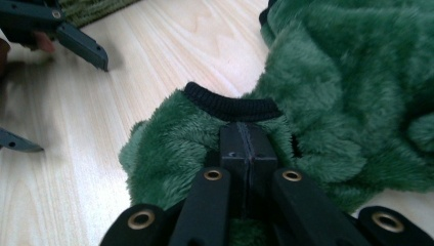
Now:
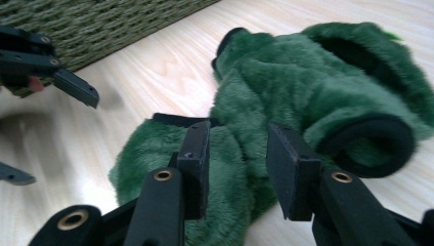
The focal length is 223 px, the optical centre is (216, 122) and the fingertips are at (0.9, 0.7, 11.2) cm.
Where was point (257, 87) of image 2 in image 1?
[333, 47]
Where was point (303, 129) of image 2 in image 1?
[412, 117]
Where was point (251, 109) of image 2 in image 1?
[321, 79]
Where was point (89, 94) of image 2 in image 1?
[97, 55]
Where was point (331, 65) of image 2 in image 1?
out of view
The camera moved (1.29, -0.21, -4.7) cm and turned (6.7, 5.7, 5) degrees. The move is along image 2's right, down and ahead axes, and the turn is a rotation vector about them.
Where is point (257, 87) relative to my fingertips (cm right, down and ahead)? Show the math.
Same point in image 1: (333, 47)
Lens distortion: small
With the camera's turn undone = (333, 47) rotated by (-6.7, -5.7, -5) degrees = (298, 69)
Shift in x = 298 - 257 = 41 px
Pixels from centre = 298 - 216 = 82 px
Depth = (focal length * move right - pixels from centre * move ahead) / shift = (223 * 1.29 - 82 * (-4.7)) / 41 = (287.67 - (-385.4)) / 41 = 673.07 / 41 = 16.4 cm
Right of the camera = (x - centre x) * depth / focal length = (257 - 216) * 16.4 / 223 = 3.0 cm
Down from the camera = (y - centre y) * depth / focal length = (87 - 122) * 16.4 / 223 = -2.6 cm
Offset = (right, down, depth) - fingertips = (3.0, -2.6, 16.4) - (0.9, 0.7, 11.2) = (2.1, -3.3, 5.2) cm
Between the fingers? no
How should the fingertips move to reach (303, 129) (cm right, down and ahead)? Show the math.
Same point in image 1: (412, 117)
Lens distortion: small
With the camera's turn undone = (412, 117) rotated by (-6.7, -5.7, -5) degrees = (376, 128)
Shift in x = 376 - 303 = 73 px
Pixels from centre = 376 - 216 = 160 px
Depth = (focal length * move right - pixels from centre * move ahead) / shift = (223 * 1.29 - 160 * (-4.7)) / 73 = (287.67 - (-752)) / 73 = 1039.67 / 73 = 14.2 cm
Right of the camera = (x - centre x) * depth / focal length = (303 - 216) * 14.2 / 223 = 5.5 cm
Down from the camera = (y - centre y) * depth / focal length = (129 - 122) * 14.2 / 223 = 0.4 cm
Offset = (right, down, depth) - fingertips = (5.5, 0.4, 14.2) - (0.9, 0.7, 11.2) = (4.6, -0.3, 3.0) cm
Between the fingers? no
